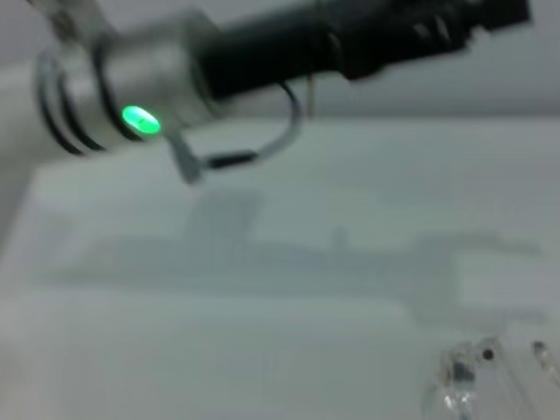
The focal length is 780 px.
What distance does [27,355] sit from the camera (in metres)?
0.447

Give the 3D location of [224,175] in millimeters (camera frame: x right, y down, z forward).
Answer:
(-42, -26, 603)

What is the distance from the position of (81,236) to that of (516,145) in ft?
1.138

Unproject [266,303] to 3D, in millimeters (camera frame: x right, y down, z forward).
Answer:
(-9, 59, 489)

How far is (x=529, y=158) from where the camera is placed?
24.43 inches

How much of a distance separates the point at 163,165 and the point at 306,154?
113 millimetres

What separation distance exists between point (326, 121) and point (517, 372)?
297 millimetres

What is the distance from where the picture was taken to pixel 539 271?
0.524 metres

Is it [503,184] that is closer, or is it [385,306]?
[385,306]

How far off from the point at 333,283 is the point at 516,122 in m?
0.257

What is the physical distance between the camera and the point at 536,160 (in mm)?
620

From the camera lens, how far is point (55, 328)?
46.6 centimetres

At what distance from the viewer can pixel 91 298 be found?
19.21 inches

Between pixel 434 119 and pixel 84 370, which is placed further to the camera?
pixel 434 119

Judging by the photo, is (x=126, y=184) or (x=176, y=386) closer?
(x=176, y=386)

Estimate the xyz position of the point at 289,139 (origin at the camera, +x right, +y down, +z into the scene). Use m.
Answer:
(0.008, -0.058, 0.651)

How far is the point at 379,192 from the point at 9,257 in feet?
0.871

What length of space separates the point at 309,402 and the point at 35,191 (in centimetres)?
27.3

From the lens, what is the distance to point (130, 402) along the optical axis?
1.382ft

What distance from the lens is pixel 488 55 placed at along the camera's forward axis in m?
0.668

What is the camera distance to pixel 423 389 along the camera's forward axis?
17.22 inches
